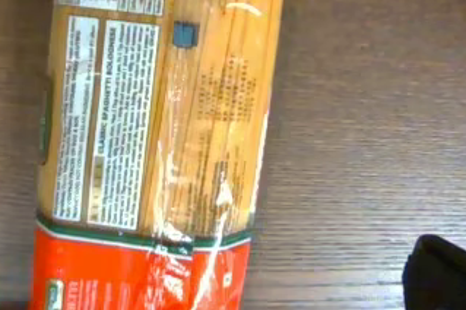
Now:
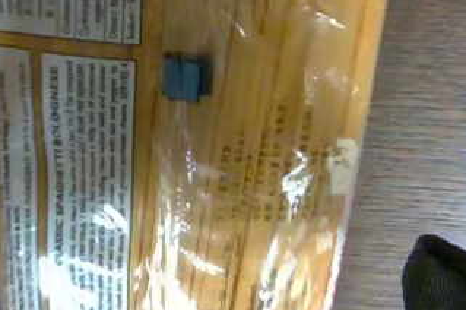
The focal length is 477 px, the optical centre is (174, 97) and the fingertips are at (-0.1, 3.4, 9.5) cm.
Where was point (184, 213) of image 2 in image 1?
[180, 113]
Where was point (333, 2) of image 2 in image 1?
[258, 2]
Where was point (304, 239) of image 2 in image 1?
[243, 134]
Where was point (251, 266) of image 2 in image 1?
[215, 150]
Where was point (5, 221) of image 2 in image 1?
[66, 127]
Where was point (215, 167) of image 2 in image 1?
[198, 87]
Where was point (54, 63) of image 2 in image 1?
[114, 25]
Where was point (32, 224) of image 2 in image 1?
[86, 127]
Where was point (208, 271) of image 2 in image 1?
[191, 151]
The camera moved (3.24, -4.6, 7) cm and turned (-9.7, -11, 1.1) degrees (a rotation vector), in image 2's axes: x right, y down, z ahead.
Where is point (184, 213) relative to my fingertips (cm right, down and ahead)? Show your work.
Same point in image 1: (180, 113)
Lens distortion: small
Without the rotation = (180, 113) rotated by (9.7, 11, -1.1) degrees = (273, 30)
Parallax in y = 30 − 213 = -183 px
Pixels from centre = 30 − 97 = -67 px
Depth = (focal length × move down − pixels from centre × move ahead) / parallax = (477 × (-4.6) − (-67) × 7) / (-183) = (-2194.2 − (-469)) / (-183) = -1725.2 / (-183) = 9.4 cm
Right of the camera = (x − centre x) × depth / focal length = (184 − 174) × 9.4 / 477 = 0.2 cm
Down from the camera = (y − centre y) × depth / focal length = (213 − 97) × 9.4 / 477 = 2.3 cm
Offset = (right, down, depth) − fingertips = (0.2, 2.3, 9.4) − (-0.1, 3.4, 9.5) = (0.3, -1.1, -0.1) cm
Between the fingers? maybe
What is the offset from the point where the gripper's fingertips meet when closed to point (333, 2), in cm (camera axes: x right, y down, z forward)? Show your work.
Same point in image 1: (258, 2)
Lens distortion: small
Without the rotation = (258, 2) rotated by (9.7, 11, -1.1) degrees = (362, -97)
Parallax in y = -97 − 2 = -99 px
Pixels from centre = -97 − 97 = -194 px
Depth = (focal length × move down − pixels from centre × move ahead) / parallax = (477 × (-4.6) − (-194) × 7) / (-99) = (-2194.2 − (-1358)) / (-99) = -836.2 / (-99) = 8.4 cm
Right of the camera = (x − centre x) × depth / focal length = (333 − 174) × 8.4 / 477 = 2.8 cm
Down from the camera = (y − centre y) × depth / focal length = (2 − 97) × 8.4 / 477 = -1.7 cm
Offset = (right, down, depth) − fingertips = (2.8, -1.7, 8.4) − (-0.1, 3.4, 9.5) = (2.9, -5.1, -1.1) cm
Between the fingers? no
